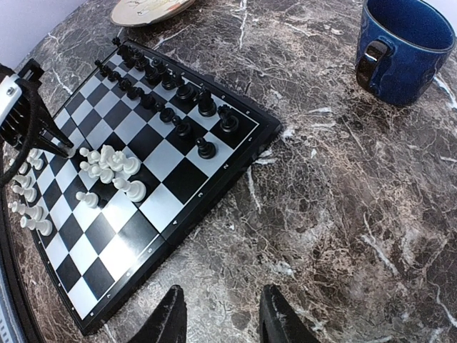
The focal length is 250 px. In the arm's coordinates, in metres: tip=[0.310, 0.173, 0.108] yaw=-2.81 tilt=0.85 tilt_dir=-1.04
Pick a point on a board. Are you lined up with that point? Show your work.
Board: at (182, 179)
Spot straight below the gripper: (250, 281)
Gap right in the picture ≈ -0.054 m
Gap up in the picture ≈ 0.086 m
Picture right, in the arm's axes = (cos(yaw), sin(yaw)) = (cos(-2.81), sin(-2.81)) = (-0.946, -0.326)
Picture up, in the arm's axes = (-sin(yaw), cos(yaw)) = (0.326, -0.946)
Move = gap right × picture right + gap up × picture up = -0.054 × (-0.946, -0.326) + 0.086 × (0.326, -0.946) = (0.079, -0.064) m
New position = tip + move = (0.310, 0.173) + (0.079, -0.064) = (0.389, 0.109) m
Length of the move = √(0.079² + (-0.064)²) = 0.102 m
Lined up (within 0.02 m)? 0.102 ≥ 0.02, so no
